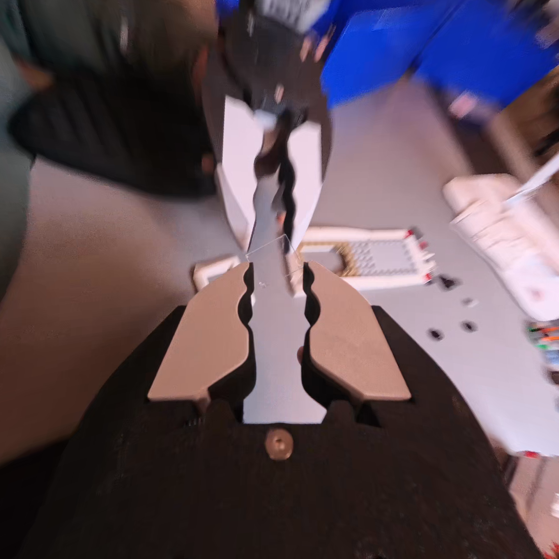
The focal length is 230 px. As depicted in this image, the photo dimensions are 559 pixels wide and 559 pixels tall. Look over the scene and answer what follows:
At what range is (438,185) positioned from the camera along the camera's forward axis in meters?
0.355

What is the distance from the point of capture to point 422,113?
17.15 inches

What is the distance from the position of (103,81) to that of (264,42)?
19.5cm

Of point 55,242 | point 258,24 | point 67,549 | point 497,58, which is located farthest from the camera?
point 497,58

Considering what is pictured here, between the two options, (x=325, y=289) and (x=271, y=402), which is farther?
(x=271, y=402)

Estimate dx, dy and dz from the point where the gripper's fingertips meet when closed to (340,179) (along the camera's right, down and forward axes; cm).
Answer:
(8.0, -12.1, 15.9)

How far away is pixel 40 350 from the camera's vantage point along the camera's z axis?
6.05 inches

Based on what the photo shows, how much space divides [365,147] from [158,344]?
38.1cm

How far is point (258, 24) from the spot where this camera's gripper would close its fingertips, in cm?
15.7

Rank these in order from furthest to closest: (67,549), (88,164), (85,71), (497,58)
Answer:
(497,58) → (85,71) → (88,164) → (67,549)

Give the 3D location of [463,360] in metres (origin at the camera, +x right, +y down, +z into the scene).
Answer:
(0.186, 0.082, 0.236)

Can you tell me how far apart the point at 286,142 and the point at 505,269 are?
0.331m

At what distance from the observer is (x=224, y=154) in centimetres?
14.8

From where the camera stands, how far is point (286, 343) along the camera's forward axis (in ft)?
0.650

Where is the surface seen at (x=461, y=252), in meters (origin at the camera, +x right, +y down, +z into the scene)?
(0.236, -0.035, 0.304)

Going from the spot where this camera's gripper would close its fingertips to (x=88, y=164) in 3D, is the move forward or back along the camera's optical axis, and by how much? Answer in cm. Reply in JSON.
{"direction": "forward", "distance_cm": 6.1}

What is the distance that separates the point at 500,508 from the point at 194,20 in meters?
0.361

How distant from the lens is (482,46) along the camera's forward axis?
17.19 inches

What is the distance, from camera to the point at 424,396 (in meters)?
0.062

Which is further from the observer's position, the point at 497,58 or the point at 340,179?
the point at 497,58

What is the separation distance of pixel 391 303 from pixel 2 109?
14.93 inches

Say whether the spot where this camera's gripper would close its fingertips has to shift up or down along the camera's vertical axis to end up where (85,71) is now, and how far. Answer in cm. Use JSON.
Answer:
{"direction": "up", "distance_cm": 20.3}

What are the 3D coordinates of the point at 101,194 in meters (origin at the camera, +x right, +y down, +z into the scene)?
(-0.160, -0.077, 0.210)

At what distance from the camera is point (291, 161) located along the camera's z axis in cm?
16.8

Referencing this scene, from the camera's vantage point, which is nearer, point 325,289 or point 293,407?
point 325,289

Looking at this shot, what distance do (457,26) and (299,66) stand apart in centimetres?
48.2

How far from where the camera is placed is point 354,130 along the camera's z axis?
14.00 inches
